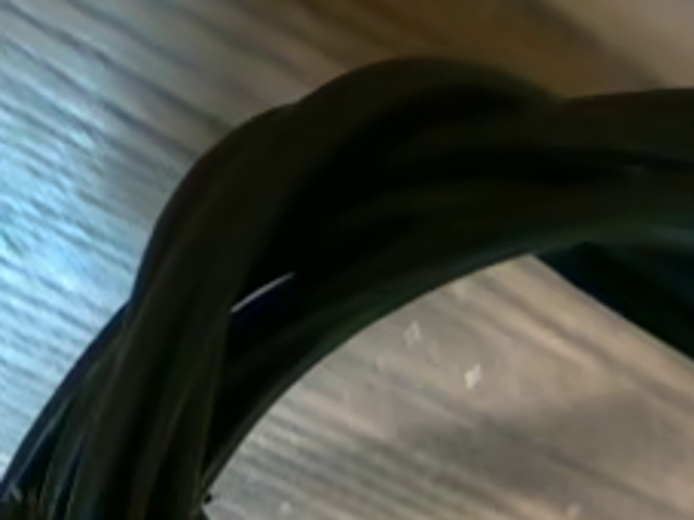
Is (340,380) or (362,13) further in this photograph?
(340,380)

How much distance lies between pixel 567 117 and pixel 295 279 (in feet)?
0.090

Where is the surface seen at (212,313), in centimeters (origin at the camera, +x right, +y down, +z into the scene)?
(-1.1, 0.4, 7.8)

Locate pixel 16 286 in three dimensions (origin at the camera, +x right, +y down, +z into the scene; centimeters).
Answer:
(-5.2, 0.4, 15.1)

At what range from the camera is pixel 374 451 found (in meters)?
0.174

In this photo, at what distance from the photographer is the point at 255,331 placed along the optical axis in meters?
0.090

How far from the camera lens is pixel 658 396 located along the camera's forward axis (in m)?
0.168

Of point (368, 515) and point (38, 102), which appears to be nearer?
point (38, 102)

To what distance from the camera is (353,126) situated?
0.292ft

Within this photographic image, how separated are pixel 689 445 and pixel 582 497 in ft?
0.062

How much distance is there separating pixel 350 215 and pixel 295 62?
0.048m

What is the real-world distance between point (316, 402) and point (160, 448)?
0.094 m

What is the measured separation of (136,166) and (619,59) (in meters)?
0.064

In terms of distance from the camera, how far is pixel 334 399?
0.547 ft

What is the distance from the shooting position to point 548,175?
0.305 ft

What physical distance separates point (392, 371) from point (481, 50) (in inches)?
2.16

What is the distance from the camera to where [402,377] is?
165 millimetres

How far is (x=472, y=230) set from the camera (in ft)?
0.298

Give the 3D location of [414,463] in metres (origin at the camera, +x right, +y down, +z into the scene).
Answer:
(0.010, 0.034, 0.176)

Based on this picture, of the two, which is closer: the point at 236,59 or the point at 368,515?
the point at 236,59

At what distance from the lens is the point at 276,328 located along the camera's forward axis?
90mm
